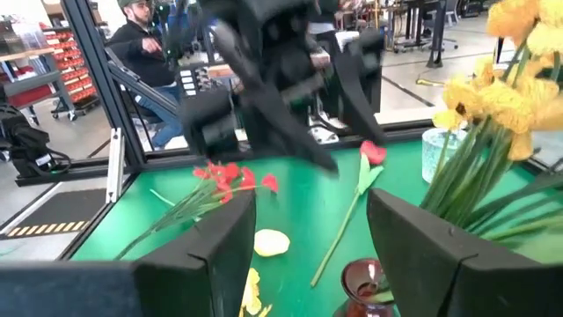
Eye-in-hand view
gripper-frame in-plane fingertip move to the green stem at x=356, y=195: 115 millimetres to the right / 167 millimetres down
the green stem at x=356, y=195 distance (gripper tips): 377 millimetres
